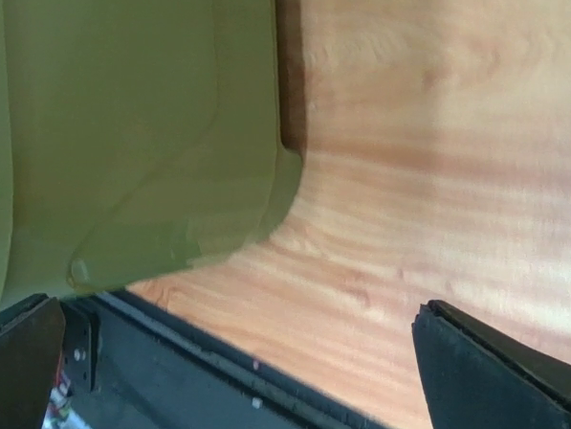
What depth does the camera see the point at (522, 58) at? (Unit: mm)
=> Approximately 236 mm.
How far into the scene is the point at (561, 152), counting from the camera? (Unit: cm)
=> Around 22.8 cm.
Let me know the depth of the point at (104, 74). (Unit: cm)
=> It's roughly 22.8 cm from the lens.
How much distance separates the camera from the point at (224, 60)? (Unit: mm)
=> I'd say 276 mm.
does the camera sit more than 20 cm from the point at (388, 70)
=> Yes
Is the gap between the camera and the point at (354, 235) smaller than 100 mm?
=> No
